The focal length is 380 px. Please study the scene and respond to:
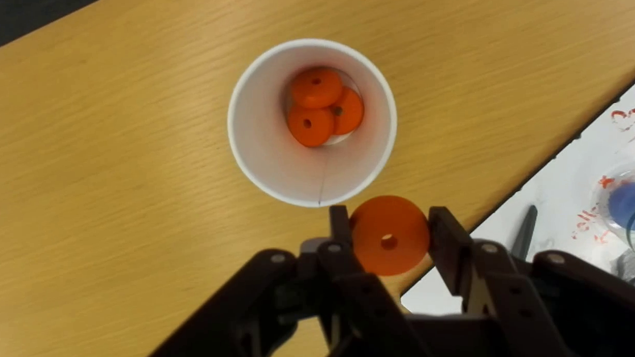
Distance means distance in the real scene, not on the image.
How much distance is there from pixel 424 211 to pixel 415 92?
99 millimetres

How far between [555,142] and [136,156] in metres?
0.342

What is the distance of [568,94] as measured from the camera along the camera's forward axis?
28.2 cm

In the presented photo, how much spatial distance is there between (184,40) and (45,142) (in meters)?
0.158

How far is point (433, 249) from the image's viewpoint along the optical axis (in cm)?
16.1

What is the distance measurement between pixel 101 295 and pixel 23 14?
4.594 ft

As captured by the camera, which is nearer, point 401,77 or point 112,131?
point 401,77

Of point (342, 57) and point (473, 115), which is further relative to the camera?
point (473, 115)

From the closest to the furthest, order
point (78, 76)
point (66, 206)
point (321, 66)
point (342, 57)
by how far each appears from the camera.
point (342, 57) < point (321, 66) < point (78, 76) < point (66, 206)

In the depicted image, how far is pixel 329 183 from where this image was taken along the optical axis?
0.763 feet

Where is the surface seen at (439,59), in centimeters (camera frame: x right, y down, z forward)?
(9.2, -9.0, 28.5)

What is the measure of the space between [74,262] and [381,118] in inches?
12.87

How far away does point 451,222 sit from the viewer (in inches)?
5.82

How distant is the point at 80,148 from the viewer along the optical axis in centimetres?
33.2

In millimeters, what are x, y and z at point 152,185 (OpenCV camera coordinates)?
(-145, 6, 334)

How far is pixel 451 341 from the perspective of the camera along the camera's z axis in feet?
0.288

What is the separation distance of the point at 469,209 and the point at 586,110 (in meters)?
0.112

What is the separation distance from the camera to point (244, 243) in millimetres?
341

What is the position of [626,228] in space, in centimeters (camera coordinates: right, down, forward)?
(23.3, 3.8, 28.4)

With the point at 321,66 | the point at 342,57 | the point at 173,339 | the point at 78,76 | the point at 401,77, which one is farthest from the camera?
the point at 78,76

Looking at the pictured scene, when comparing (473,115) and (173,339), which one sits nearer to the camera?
(173,339)

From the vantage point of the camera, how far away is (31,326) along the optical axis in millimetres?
394

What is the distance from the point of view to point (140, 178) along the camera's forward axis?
0.333 meters
